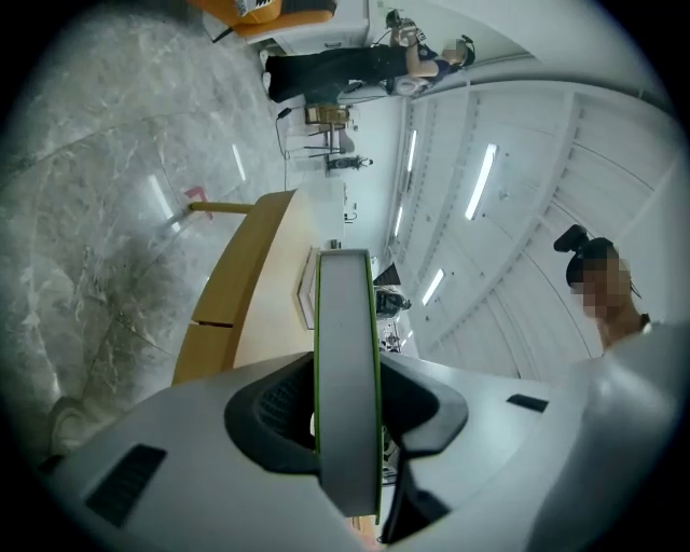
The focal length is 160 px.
Weighing point column 375, row 208 against point column 339, row 151 for camera distance, the nearer is point column 339, row 151.
Seen from the camera, point column 418, row 236 lies at a depth of 480cm.
The estimated depth of point column 264, row 262 from the camera is 25cm.
By my estimate, point column 491, row 272 is 216cm from the camera.
Point column 482, row 306 is at a depth of 234cm.
